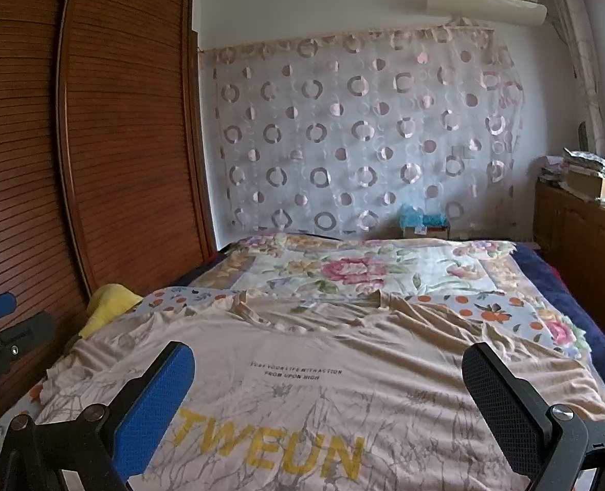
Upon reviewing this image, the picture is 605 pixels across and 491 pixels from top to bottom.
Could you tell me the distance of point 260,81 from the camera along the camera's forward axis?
201.6cm

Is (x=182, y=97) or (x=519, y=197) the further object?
(x=519, y=197)

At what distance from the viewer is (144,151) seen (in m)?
1.039

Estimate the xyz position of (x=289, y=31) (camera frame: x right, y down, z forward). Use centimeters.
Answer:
(-12.3, -151.1, 186.5)

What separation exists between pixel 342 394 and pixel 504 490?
0.182 m

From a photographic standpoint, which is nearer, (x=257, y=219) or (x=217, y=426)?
(x=217, y=426)

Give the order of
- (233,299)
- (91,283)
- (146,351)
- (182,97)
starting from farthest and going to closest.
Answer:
1. (182,97)
2. (91,283)
3. (233,299)
4. (146,351)

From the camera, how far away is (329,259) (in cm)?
136.0

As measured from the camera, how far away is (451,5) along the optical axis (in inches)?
56.44

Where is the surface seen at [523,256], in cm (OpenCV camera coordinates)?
(95.5, 4.3, 113.4)

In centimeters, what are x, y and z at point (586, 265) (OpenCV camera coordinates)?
(145.3, 9.2, 114.3)

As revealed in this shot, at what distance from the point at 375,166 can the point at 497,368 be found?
2.075 meters

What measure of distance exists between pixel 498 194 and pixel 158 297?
2093 millimetres

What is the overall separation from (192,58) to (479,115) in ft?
5.711

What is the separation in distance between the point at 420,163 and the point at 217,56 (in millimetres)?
1676

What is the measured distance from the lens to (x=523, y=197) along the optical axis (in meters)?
1.786

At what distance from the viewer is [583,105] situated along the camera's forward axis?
4.443 feet

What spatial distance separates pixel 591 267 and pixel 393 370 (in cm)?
156.0

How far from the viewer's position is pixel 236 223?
2384 mm

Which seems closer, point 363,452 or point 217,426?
point 363,452

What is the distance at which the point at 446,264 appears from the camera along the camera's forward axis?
3.885 ft

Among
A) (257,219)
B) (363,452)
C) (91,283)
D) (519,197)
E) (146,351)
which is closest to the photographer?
(363,452)

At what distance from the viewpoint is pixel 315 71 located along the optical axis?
75.32 inches
